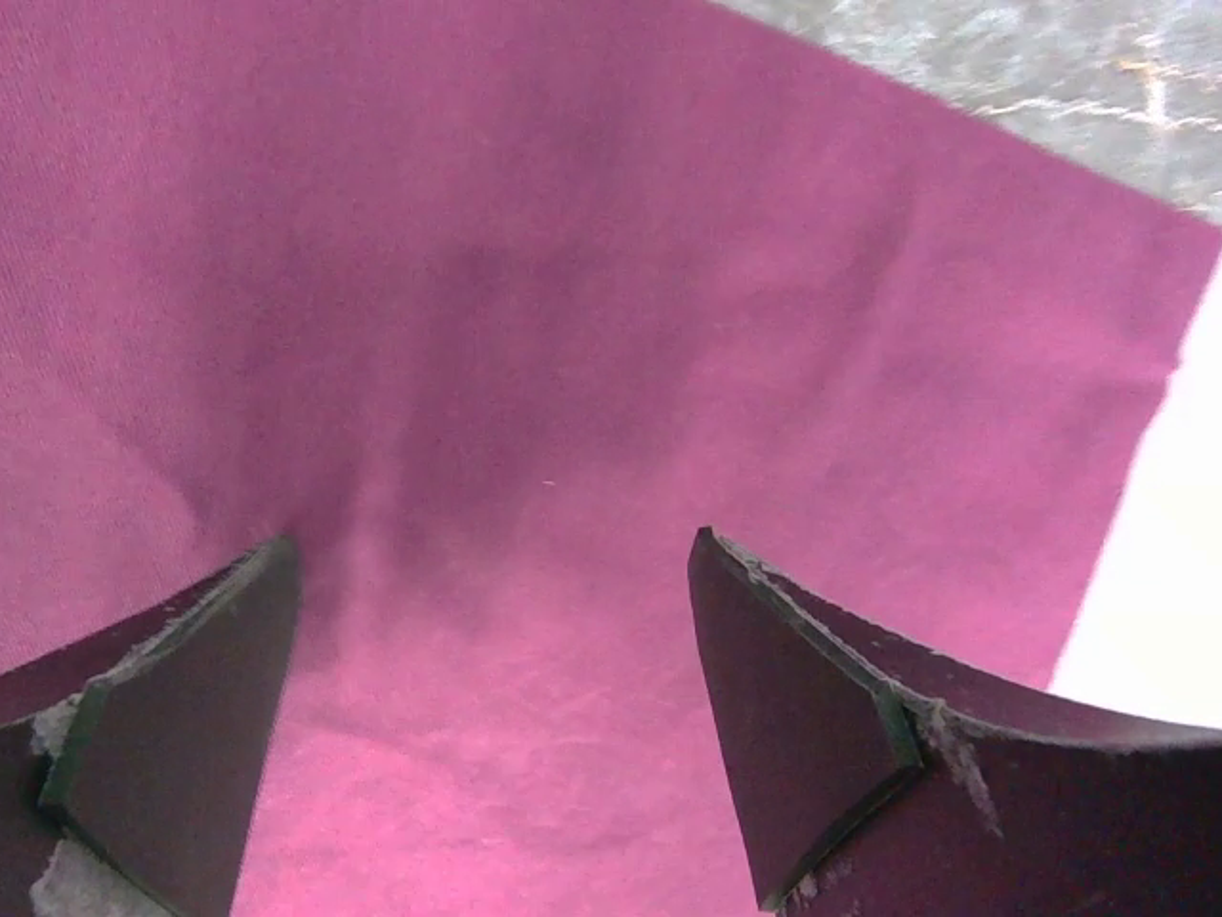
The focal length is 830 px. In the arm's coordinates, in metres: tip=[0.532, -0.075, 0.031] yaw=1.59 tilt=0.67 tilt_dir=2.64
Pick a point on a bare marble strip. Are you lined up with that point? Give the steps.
Bare marble strip: at (1137, 85)
Where the gripper would land if lowered vertically: (465, 527)
Error right in the image ≈ 0.161 m
Error up in the image ≈ 0.086 m
Image right, in the arm's axes = (cos(yaw), sin(yaw)) = (cos(1.59), sin(1.59)) = (-0.019, 1.000)
Image up, in the arm's axes = (-sin(yaw), cos(yaw)) = (-1.000, -0.019)
Move = error right × image right + error up × image up = 0.161 × (-0.019, 1.000) + 0.086 × (-1.000, -0.019) = (-0.089, 0.159) m
Target = tip + move = (0.532, -0.075) + (-0.089, 0.159) = (0.443, 0.084) m
Length of the move = √((-0.089)² + 0.159²) = 0.182 m
Lined up (within 0.02 m)? 0.182 ≥ 0.02, so no
